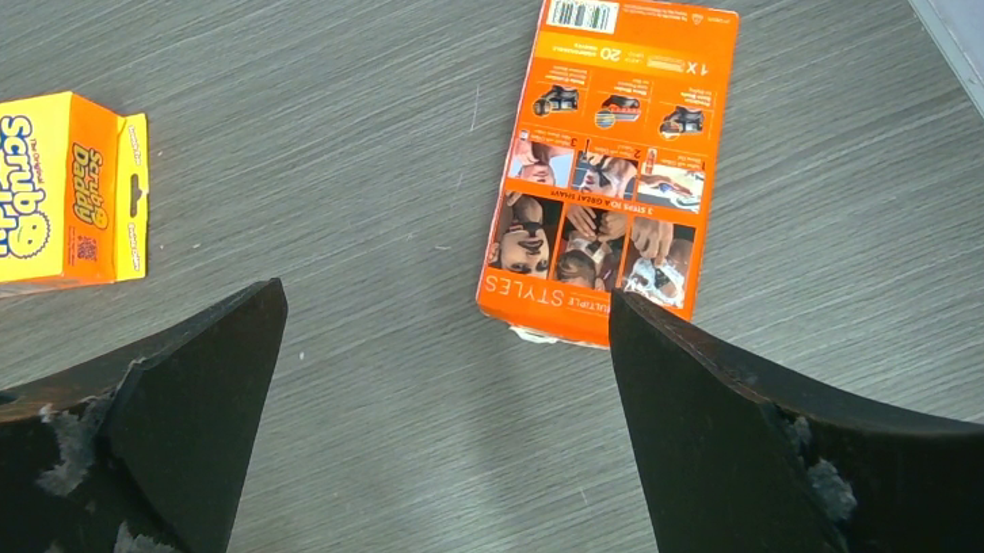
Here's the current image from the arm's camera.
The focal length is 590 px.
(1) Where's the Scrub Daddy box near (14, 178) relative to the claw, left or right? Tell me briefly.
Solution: Left, I think.
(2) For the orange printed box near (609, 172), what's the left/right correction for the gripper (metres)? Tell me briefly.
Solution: Best guess: 0.079 m right.
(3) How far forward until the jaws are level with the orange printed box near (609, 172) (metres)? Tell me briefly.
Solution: Looks like 0.127 m.
